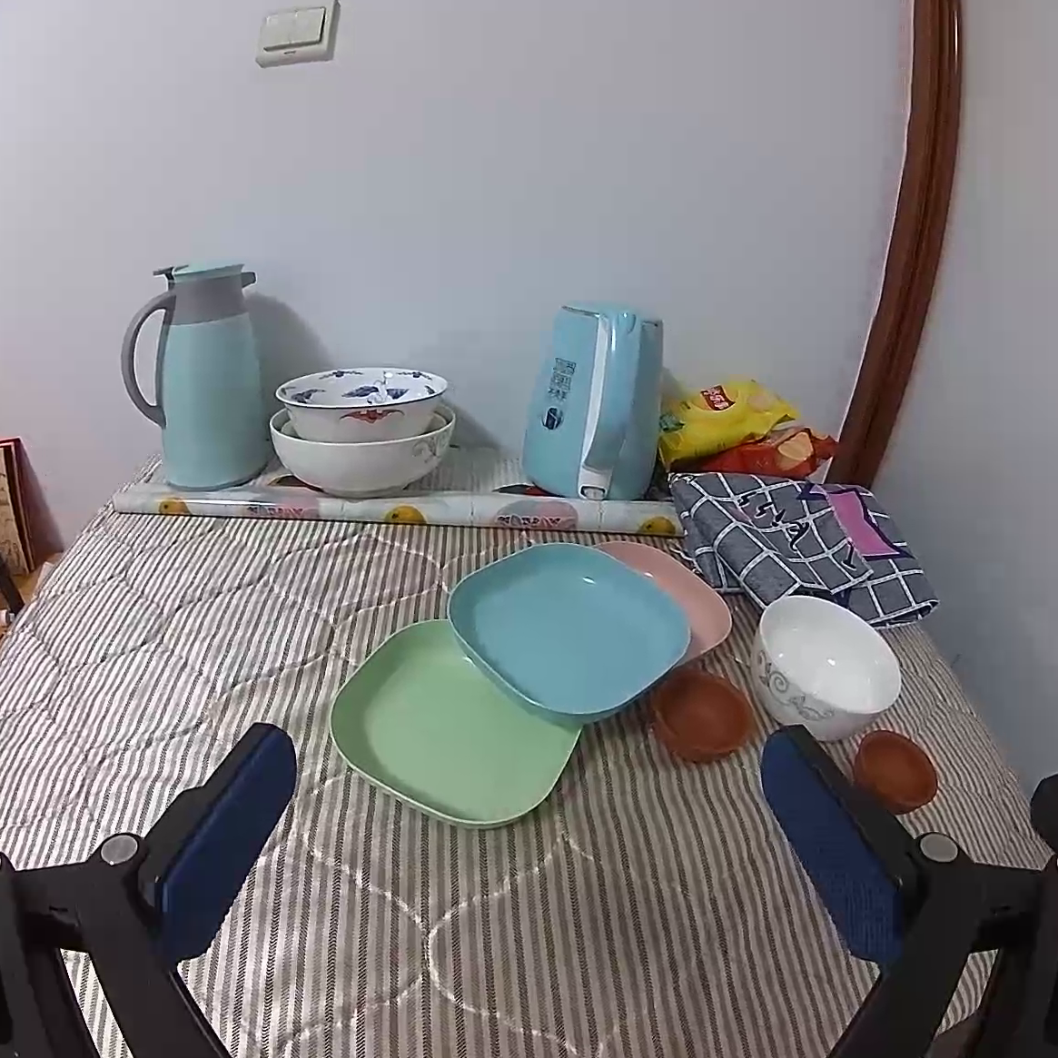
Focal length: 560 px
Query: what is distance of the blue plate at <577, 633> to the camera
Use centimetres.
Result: It's 37.5 centimetres away.
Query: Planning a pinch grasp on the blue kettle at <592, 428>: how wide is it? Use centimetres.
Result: My estimate is 13.1 centimetres.
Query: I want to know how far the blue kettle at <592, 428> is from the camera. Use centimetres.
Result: I'd estimate 51.4 centimetres.
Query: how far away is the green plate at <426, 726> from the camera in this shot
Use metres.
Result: It's about 0.339 metres away.
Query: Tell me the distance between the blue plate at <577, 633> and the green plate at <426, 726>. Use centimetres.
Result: About 11.8 centimetres apart.
